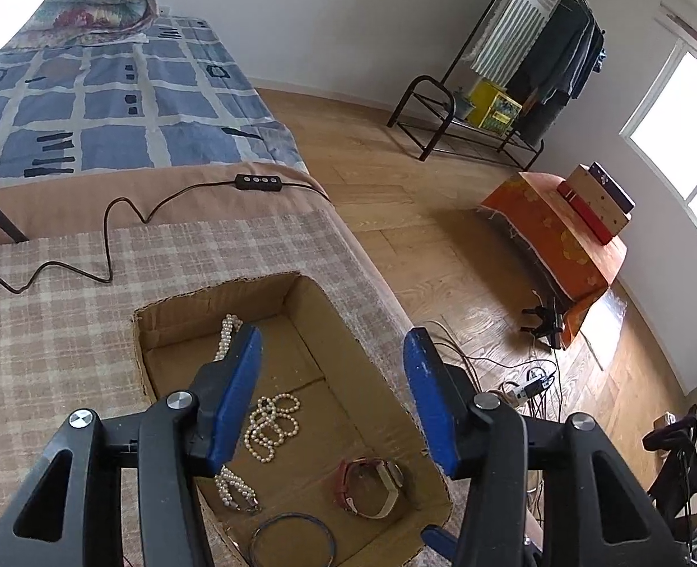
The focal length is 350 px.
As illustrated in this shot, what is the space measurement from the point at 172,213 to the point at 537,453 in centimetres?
41.0

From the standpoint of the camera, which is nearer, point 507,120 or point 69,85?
point 69,85

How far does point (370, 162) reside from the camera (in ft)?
4.590

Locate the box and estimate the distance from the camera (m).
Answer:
[218, 294], 0.275 m

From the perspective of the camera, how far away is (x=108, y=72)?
0.505 meters

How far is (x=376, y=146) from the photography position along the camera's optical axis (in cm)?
153.8

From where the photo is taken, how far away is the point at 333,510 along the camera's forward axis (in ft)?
0.815

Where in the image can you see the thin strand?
[274, 425]

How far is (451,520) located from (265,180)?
1.602 ft

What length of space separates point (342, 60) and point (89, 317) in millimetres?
1746

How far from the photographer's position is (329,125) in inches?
57.78

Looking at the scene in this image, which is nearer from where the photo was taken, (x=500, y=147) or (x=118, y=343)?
(x=118, y=343)

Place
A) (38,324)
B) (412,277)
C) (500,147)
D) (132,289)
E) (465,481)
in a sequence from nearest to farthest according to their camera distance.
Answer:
(38,324)
(132,289)
(465,481)
(412,277)
(500,147)

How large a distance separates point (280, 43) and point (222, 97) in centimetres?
96.0

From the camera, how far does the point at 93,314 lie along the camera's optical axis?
0.255m

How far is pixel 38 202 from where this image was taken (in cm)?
27.2

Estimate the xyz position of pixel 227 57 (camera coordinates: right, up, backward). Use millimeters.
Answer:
(-344, 638, -787)

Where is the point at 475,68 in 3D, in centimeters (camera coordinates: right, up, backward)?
(67.9, 108.5, -144.9)

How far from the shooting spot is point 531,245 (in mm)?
1400
